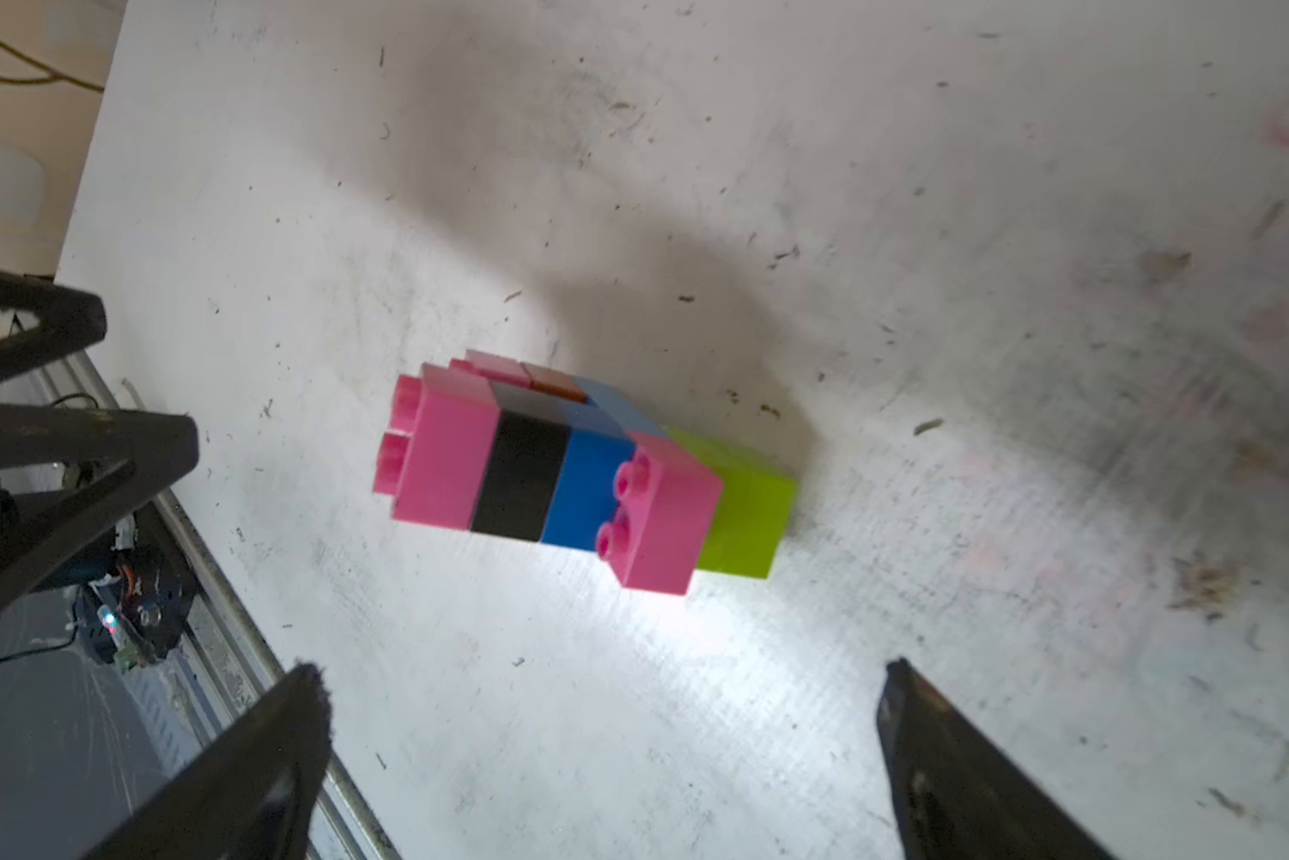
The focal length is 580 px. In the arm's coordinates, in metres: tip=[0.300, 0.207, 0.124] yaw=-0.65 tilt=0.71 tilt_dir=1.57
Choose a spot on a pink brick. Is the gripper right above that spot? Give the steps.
Pink brick: at (668, 489)
Going straight down, the gripper lands at: (752, 571)
Error right in the picture: about -0.008 m
Error up in the picture: about 0.028 m
Picture right, in the arm's axes = (cos(yaw), sin(yaw)) = (cos(-0.65), sin(-0.65)) = (0.796, -0.605)
Picture up, in the arm's axes = (-sin(yaw), cos(yaw)) = (0.605, 0.796)
Move = error right * picture right + error up * picture up = -0.008 * (0.796, -0.605) + 0.028 * (0.605, 0.796) = (0.011, 0.027) m
New position = tip + move = (0.300, 0.207) + (0.011, 0.027) = (0.311, 0.234) m
Length of the move = sqrt(0.011^2 + 0.027^2) = 0.029 m
Lined up (within 0.02 m)? 0.029 >= 0.02, so no
